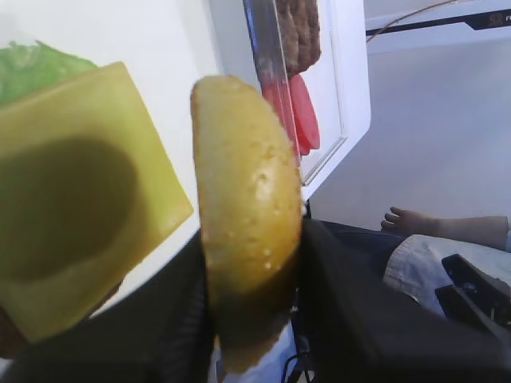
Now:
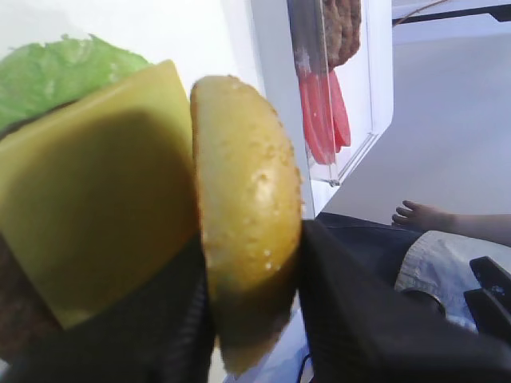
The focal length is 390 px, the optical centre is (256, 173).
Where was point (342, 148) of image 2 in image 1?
[311, 151]
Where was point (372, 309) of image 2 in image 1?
on the gripper
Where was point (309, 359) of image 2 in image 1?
[294, 360]
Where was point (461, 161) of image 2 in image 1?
[448, 167]
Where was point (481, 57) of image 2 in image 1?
[463, 65]
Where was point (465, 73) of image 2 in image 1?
[448, 80]
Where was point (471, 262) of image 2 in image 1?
[443, 260]
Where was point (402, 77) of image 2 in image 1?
[387, 86]
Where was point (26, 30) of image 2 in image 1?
out of view
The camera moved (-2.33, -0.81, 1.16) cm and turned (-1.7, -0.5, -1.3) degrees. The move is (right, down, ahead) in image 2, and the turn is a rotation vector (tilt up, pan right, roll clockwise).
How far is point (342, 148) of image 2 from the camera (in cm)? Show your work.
Match in image 1: (311, 151)
Lens distortion: small
With the camera's turn undone = (311, 151) rotated by (1.7, 0.5, 1.3) degrees = (315, 141)
Shift in x = 315 - 342 = -27 px
Pixels from centre = 315 - 256 = 59 px
Depth = (focal length * move right - pixels from centre * move ahead) / shift = (390 * (-2.33) - 59 * 1.16) / (-27) = (-908.7 - 68.44) / (-27) = -977.14 / (-27) = 36.2 cm
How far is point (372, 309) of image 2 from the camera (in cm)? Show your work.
Match in image 1: it moves with the camera, so can't triangulate
Estimated depth: about 7.0 cm
